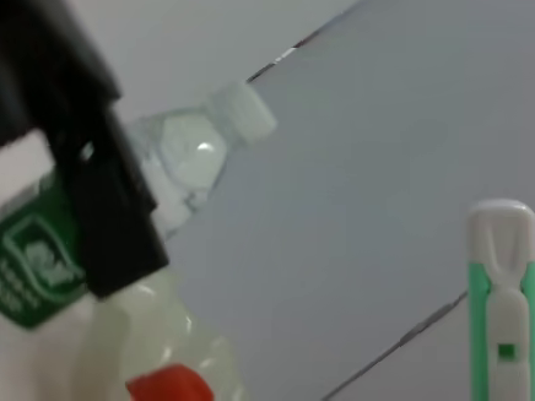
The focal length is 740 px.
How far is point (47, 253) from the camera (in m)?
0.330
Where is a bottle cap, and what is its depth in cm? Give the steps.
Location: (237, 103)
Edges: (222, 90), (267, 134)
Apparent size = √((267 − 222)² + (134 − 90)²) = 63 px
True size ≈ 3.0 cm
Distance from the camera = focal length × true size / apparent size = 740 × 3.0 / 63 = 35.2 cm
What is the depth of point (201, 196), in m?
0.358
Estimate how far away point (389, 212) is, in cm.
63.7
